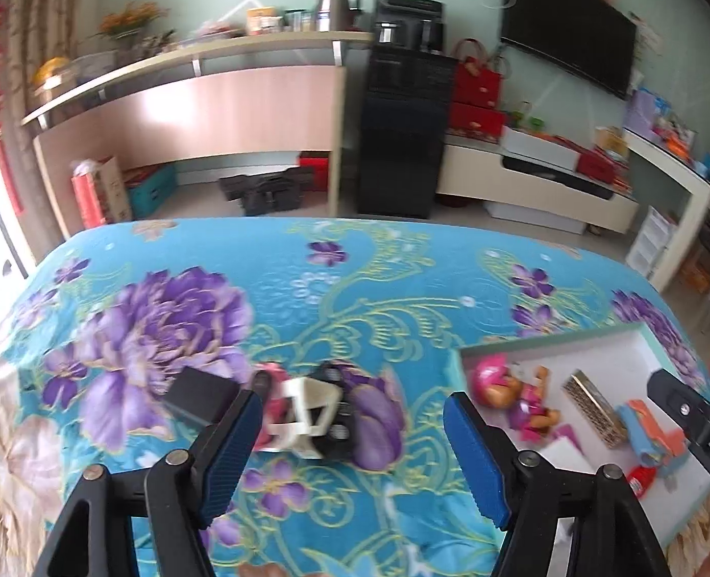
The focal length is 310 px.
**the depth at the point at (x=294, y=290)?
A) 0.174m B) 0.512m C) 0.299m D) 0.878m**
C) 0.299m

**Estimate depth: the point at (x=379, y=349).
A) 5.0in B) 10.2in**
B) 10.2in

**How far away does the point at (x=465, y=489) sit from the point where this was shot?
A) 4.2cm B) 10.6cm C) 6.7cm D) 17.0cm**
D) 17.0cm

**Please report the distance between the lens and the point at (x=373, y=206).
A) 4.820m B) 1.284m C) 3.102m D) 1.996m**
B) 1.284m

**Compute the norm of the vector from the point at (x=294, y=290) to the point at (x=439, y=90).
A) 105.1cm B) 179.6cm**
A) 105.1cm

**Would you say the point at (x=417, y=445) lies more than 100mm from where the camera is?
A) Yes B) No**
A) Yes

